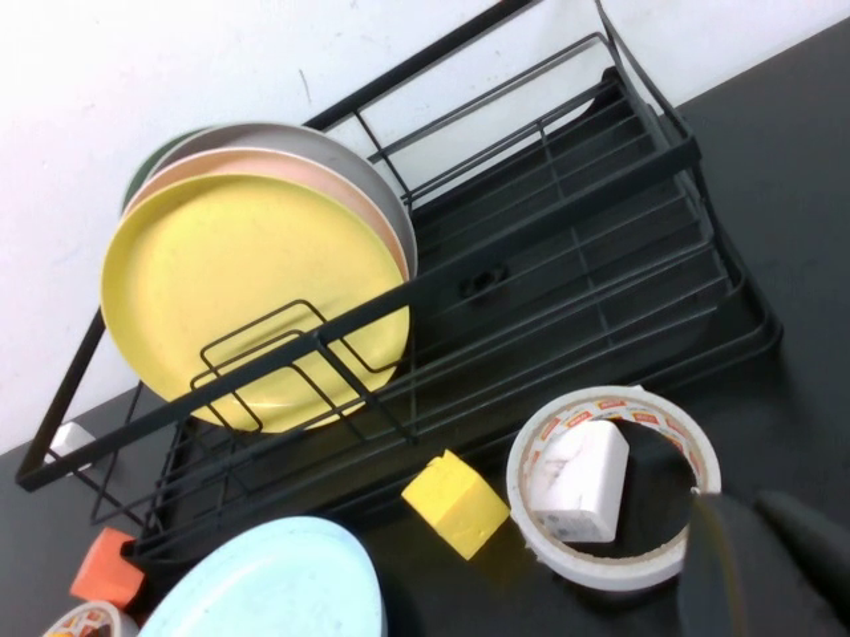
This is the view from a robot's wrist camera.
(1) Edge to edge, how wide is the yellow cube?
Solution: Roughly 49 millimeters
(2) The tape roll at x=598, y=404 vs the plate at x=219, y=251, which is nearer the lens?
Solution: The tape roll
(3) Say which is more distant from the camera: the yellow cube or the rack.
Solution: The rack
